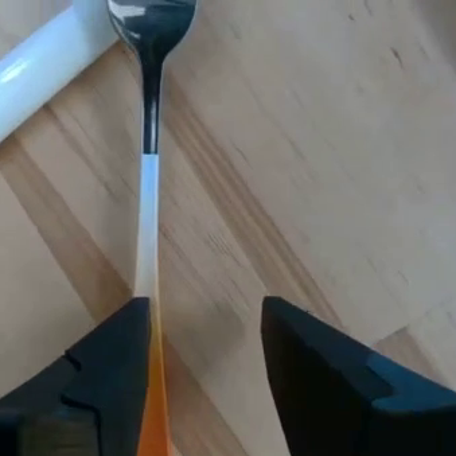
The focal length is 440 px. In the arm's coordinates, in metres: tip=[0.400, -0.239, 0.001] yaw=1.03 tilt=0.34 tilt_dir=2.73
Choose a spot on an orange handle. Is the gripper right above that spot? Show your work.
Orange handle: at (154, 437)
Going straight down, the gripper lands at: (205, 311)
Offset right in the picture: about -0.014 m
Offset up in the picture: about -0.033 m
Picture right, in the arm's axes = (cos(yaw), sin(yaw)) = (cos(1.03), sin(1.03)) = (0.515, 0.857)
Picture up, in the arm's axes = (-sin(yaw), cos(yaw)) = (-0.857, 0.515)
Move = offset right * picture right + offset up * picture up = -0.014 * (0.515, 0.857) + (-0.033) * (-0.857, 0.515) = (0.021, -0.029) m
Goal = tip + move = (0.400, -0.239) + (0.021, -0.029) = (0.421, -0.268) m
Length of the move = sqrt(0.021^2 + (-0.029)^2) = 0.036 m
Lined up (within 0.02 m)? 0.036 >= 0.02, so no
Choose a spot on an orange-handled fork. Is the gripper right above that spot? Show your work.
Orange-handled fork: at (148, 229)
Going straight down, the gripper lands at: (205, 311)
Offset right in the picture: about -0.015 m
Offset up in the picture: about 0.021 m
Picture right, in the arm's axes = (cos(yaw), sin(yaw)) = (cos(1.03), sin(1.03)) = (0.515, 0.857)
Picture up, in the arm's axes = (-sin(yaw), cos(yaw)) = (-0.857, 0.515)
Move = offset right * picture right + offset up * picture up = -0.015 * (0.515, 0.857) + 0.021 * (-0.857, 0.515) = (-0.026, -0.002) m
Goal = tip + move = (0.400, -0.239) + (-0.026, -0.002) = (0.374, -0.241) m
Length of the move = sqrt((-0.026)^2 + (-0.002)^2) = 0.026 m
Lined up (within 0.02 m)? 0.026 >= 0.02, so no
